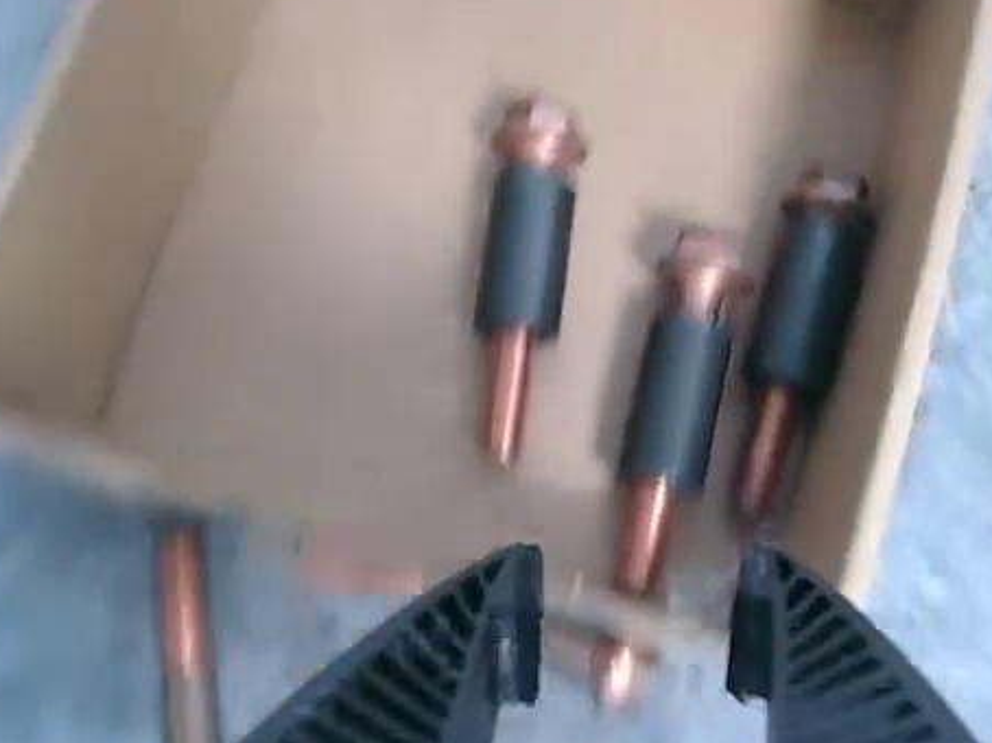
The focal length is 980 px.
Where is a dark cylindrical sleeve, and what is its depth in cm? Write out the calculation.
Pixel: (532, 204)
Edges: (516, 324), (538, 170)
Size in pixels = √((538 - 516)² + (324 - 170)²) = 156 px
True size ≈ 3.2 cm
Distance = focal length · true size / size in pixels = 980 · 3.2 / 156 = 20.1 cm
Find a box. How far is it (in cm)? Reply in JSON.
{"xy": [206, 307], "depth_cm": 21.0}
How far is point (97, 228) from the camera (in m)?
0.185
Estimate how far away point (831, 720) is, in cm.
9.3
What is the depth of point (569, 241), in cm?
20.6
